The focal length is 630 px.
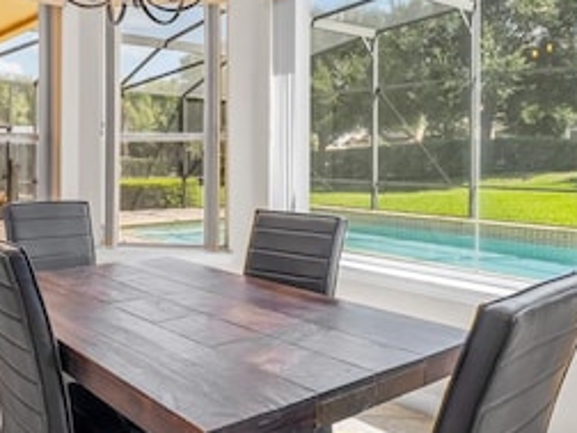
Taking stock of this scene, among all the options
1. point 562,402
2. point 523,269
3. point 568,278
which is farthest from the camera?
point 523,269

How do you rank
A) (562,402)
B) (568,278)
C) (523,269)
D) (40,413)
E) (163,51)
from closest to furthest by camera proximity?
(568,278), (40,413), (562,402), (523,269), (163,51)

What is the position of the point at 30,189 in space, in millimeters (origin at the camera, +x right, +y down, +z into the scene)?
(-1775, -193, 4086)

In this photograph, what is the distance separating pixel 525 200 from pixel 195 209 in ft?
7.86

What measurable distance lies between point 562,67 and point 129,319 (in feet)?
12.0

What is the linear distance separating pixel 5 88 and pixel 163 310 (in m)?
2.57

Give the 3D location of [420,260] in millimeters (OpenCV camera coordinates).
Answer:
(706, 224, 3675)

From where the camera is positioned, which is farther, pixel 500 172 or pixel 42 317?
pixel 500 172

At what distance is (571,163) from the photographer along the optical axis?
15.6 feet

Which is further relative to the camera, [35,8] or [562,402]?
[35,8]

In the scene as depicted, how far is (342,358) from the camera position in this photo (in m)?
1.67

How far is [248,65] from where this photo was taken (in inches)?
159

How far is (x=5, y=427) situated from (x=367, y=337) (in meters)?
1.16

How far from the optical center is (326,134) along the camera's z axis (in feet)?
13.5

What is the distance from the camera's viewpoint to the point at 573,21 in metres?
4.48

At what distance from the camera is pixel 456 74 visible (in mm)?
3825

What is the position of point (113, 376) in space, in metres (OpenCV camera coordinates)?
(-0.42, 0.38, 1.49)

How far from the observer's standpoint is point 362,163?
168 inches

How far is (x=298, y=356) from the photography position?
5.51 ft

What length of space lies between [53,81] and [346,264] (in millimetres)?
2273

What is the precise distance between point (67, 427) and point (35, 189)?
279cm

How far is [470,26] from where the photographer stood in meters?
3.48

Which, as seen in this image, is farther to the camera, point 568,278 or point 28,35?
point 28,35
